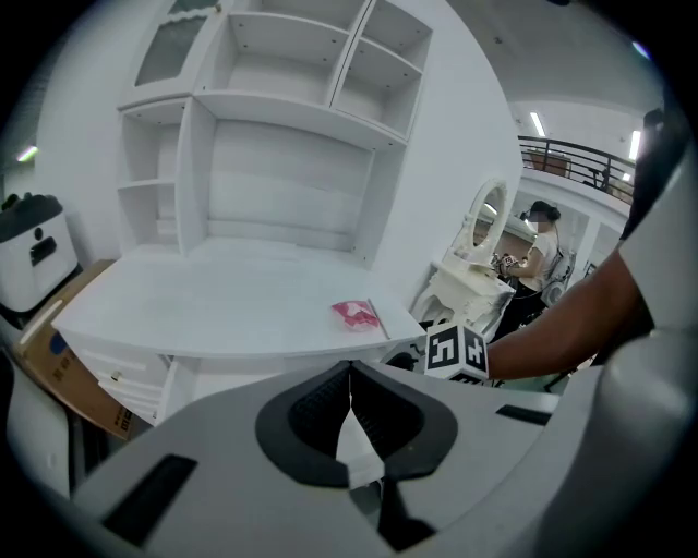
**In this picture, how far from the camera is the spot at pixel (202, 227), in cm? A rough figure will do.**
~52 cm

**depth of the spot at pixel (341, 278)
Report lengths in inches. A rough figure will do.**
~23 in

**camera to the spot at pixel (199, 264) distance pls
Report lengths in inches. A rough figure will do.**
~16 in

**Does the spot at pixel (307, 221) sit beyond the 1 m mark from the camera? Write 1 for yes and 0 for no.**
0

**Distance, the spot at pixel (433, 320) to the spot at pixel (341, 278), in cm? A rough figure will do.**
~145 cm

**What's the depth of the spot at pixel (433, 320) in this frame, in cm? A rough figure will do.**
~160 cm

